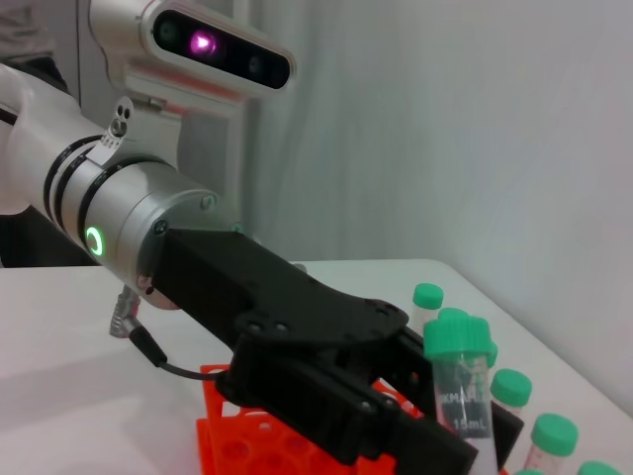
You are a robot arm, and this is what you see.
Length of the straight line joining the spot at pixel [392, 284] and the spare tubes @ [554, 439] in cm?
39.8 cm.

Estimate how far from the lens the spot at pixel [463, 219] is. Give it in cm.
74.3 cm.

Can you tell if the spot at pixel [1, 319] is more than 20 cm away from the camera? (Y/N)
Y.

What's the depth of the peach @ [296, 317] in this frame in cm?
No peach visible.

